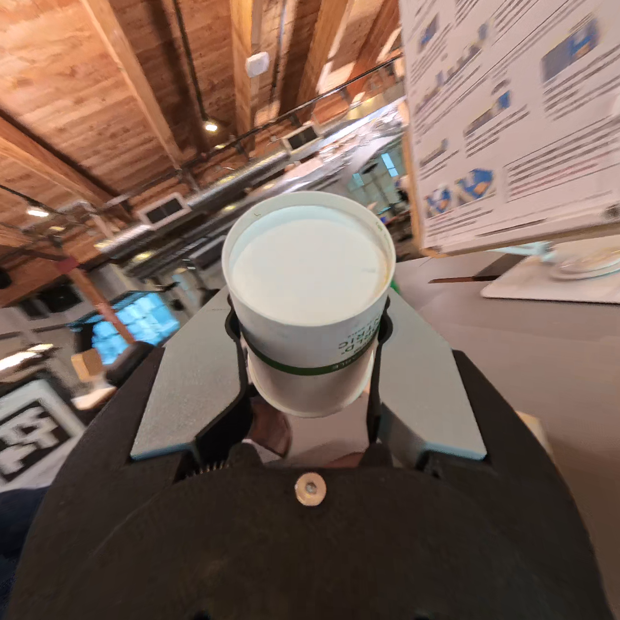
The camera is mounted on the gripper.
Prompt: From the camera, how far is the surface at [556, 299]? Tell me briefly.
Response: About 0.32 meters from the camera.

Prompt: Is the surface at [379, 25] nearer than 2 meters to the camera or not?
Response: no

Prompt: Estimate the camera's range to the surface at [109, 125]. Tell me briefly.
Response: Its depth is about 3.05 meters.

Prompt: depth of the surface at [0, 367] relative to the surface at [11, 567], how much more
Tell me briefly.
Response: 1.20 meters more distance.

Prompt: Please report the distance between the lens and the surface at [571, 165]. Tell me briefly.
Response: About 0.24 meters from the camera.

